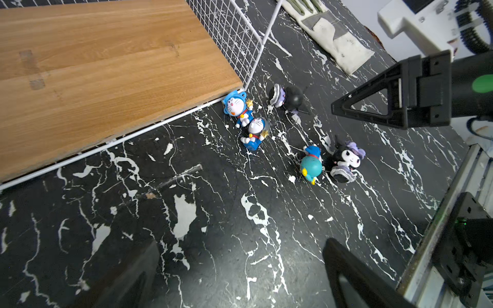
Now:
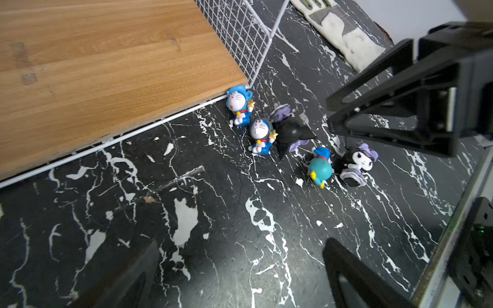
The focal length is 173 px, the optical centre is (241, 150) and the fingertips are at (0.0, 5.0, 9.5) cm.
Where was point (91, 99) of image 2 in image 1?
[95, 102]
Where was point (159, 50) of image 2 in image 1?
[158, 56]
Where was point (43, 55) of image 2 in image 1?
[50, 61]
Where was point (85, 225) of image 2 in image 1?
[91, 220]
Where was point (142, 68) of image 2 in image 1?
[142, 73]
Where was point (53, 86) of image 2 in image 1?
[60, 90]
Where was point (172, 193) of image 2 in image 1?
[172, 190]
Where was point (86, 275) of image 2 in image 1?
[93, 265]
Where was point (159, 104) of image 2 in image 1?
[159, 106]
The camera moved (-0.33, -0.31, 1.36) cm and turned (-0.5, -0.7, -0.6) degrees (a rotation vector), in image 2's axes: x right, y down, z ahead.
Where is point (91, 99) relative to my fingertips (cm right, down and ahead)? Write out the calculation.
In image 1: (95, 102)
Lens distortion: small
Without the rotation = (95, 102) rotated by (0.5, 0.7, 0.6) degrees = (99, 99)
Shift in x = 99 − 91 = 8 px, too small to triangulate
Depth by eye ≈ 17.5 cm
Right of the camera ≈ -15.2 cm
Down from the camera ≈ -4.9 cm
Offset = (right, down, depth) − fingertips = (-15.2, -4.9, 17.5) − (0.0, 5.0, 9.5) = (-15.2, -9.9, 8.0) cm
If I closed now, would that point be between the fingertips? no
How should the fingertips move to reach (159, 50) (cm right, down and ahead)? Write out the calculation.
In image 1: (158, 56)
Lens distortion: small
Without the rotation = (158, 56) rotated by (0.5, 0.7, 0.6) degrees = (161, 54)
Shift in y = 54 − 50 = 4 px, too small to triangulate
Depth by eye ≈ 22.0 cm
Right of the camera ≈ -10.4 cm
Down from the camera ≈ -11.9 cm
Offset = (right, down, depth) − fingertips = (-10.4, -11.9, 22.0) − (0.0, 5.0, 9.5) = (-10.4, -16.9, 12.5) cm
If I closed now, would that point be between the fingertips? no
